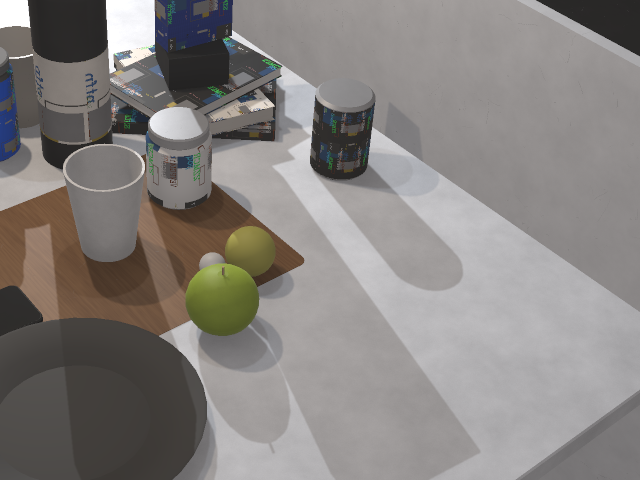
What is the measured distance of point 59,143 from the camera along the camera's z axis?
141.7cm

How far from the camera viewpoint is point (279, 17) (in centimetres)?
182.0

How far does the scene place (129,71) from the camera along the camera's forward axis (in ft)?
4.998

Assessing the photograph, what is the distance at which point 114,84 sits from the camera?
149.7cm

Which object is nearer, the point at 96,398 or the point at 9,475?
the point at 9,475

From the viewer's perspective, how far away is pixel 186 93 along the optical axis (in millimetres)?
1493

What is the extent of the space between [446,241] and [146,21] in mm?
631

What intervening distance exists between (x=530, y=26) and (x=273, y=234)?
40.8 centimetres

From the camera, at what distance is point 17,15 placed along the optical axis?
172.3cm

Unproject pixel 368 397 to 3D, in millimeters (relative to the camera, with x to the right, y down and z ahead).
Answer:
(49, 160, 1184)

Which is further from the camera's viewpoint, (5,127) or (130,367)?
(5,127)

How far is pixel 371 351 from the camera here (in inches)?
48.65

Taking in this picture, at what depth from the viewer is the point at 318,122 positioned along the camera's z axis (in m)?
1.425

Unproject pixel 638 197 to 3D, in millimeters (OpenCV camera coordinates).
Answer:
(383, -51, 1398)

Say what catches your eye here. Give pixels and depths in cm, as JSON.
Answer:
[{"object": "cup", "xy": [105, 209], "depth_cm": 125.4}, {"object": "box", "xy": [194, 65], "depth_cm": 148.2}]

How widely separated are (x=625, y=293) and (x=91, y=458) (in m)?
0.725

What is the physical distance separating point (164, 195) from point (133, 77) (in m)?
0.216
